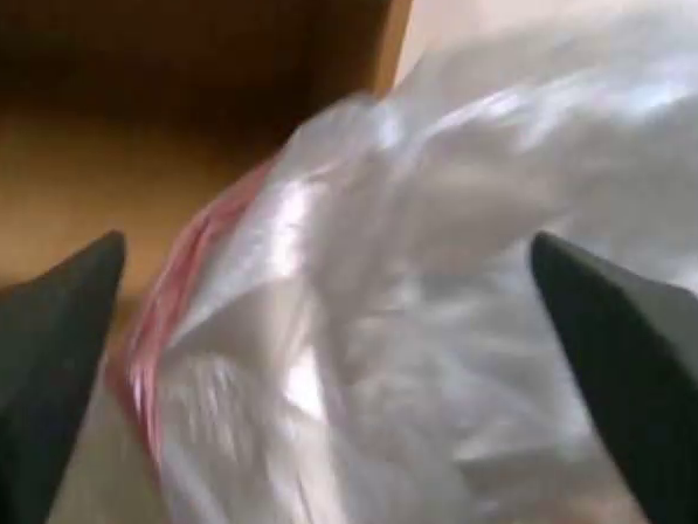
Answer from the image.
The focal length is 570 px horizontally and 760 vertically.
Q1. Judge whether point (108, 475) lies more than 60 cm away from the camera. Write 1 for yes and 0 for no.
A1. 0

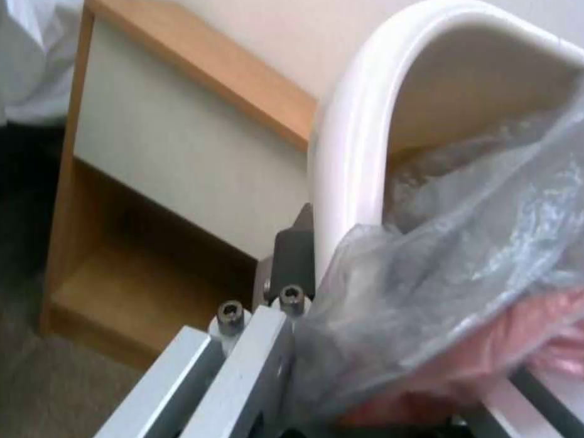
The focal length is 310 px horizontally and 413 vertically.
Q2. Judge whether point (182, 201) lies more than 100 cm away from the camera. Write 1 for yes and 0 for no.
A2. 0

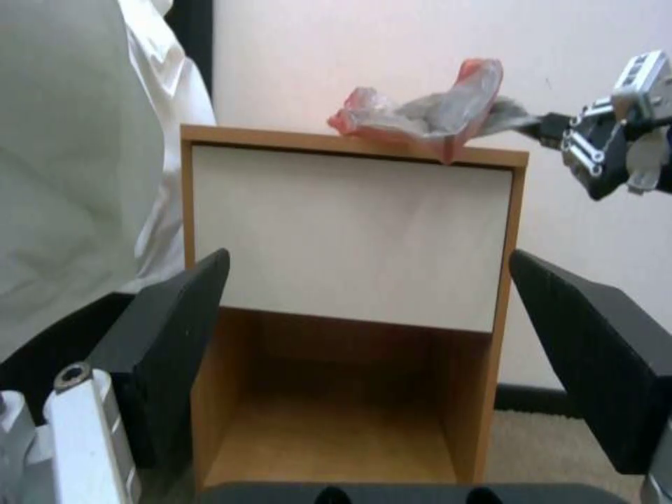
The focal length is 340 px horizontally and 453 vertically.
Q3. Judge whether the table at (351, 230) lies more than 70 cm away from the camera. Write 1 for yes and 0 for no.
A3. 0

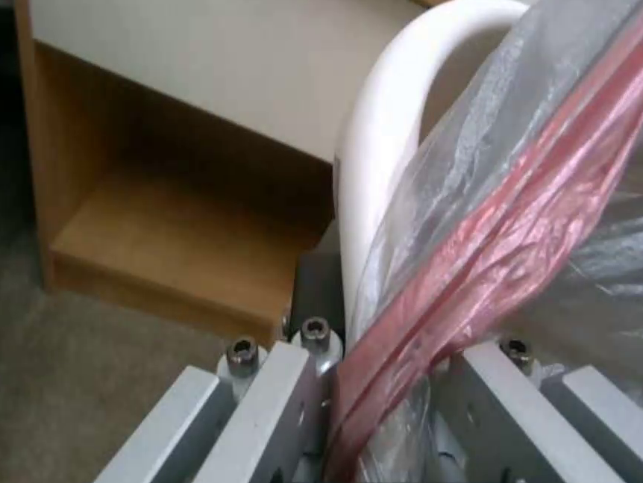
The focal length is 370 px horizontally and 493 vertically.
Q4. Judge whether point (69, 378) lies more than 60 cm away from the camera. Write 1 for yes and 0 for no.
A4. 0

